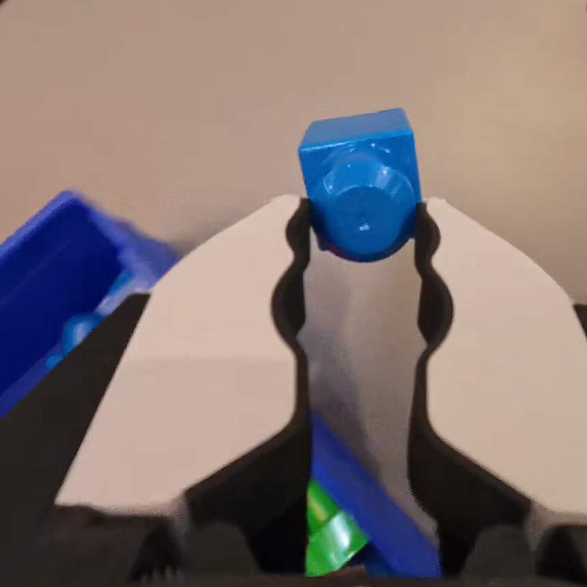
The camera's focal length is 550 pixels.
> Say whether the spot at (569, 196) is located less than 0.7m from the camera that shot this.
Yes.
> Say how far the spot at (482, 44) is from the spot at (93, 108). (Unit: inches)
9.3in.
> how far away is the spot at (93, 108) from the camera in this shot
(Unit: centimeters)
34.4cm.
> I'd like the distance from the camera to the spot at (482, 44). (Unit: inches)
11.7in.
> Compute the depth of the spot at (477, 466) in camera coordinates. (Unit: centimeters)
6.7cm.
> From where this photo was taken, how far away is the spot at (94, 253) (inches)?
11.4in.
